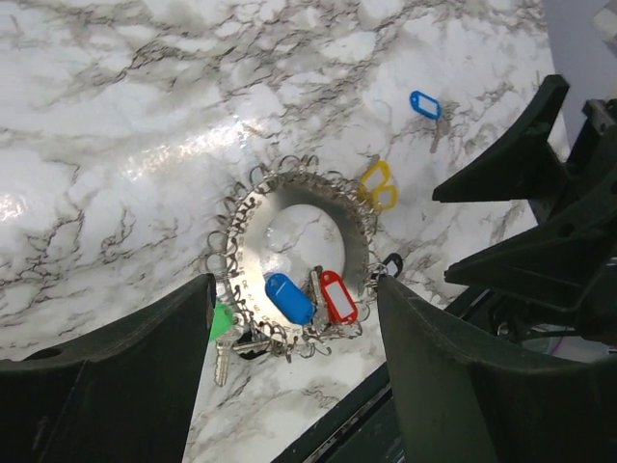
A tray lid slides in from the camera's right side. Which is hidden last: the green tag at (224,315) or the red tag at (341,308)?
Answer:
the green tag
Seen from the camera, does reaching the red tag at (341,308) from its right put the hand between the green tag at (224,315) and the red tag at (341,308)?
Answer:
no
